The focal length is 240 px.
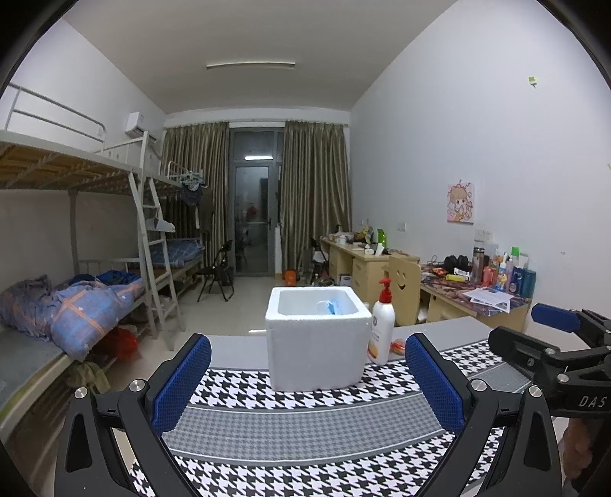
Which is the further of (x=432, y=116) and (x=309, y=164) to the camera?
(x=309, y=164)

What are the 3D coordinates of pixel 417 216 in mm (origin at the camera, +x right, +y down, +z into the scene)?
(1067, -485, 2064)

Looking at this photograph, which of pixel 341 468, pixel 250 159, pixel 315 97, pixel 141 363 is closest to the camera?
pixel 341 468

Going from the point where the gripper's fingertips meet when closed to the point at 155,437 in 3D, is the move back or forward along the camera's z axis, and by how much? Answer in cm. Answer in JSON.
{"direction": "back", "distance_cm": 8.7}

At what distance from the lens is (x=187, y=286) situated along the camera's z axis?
9.930 ft

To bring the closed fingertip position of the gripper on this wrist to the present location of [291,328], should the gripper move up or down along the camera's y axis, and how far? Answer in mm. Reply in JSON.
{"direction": "down", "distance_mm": 65}

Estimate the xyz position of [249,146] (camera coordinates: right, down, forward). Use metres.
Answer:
(-1.003, -2.106, 3.664)

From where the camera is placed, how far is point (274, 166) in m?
3.79

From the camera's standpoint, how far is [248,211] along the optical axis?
12.793ft

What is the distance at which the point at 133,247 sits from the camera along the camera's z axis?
2.70 meters

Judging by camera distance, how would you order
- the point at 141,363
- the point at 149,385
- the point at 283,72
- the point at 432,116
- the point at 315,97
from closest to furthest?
1. the point at 149,385
2. the point at 141,363
3. the point at 432,116
4. the point at 283,72
5. the point at 315,97

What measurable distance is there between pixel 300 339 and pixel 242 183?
3.91 meters

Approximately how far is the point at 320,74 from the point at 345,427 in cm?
365.3

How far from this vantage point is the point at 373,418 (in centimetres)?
32.8

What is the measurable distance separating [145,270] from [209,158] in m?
2.55

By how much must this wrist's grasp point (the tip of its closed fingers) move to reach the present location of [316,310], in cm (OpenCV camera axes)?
(2.0, 6.5, 39.7)

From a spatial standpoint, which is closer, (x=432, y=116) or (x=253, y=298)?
(x=432, y=116)

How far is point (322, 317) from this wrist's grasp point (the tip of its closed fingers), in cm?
24.9

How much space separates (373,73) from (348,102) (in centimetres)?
101.2

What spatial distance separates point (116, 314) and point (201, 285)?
2.50 metres

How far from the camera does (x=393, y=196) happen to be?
8.215 feet

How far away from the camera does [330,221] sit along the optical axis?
3950 millimetres

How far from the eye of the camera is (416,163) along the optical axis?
1.97 m

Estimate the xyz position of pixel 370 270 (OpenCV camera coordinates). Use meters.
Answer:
(0.542, 0.038, 1.962)

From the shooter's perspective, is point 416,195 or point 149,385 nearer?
point 149,385

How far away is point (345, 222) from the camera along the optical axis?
12.956 ft

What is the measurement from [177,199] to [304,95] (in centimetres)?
273.8
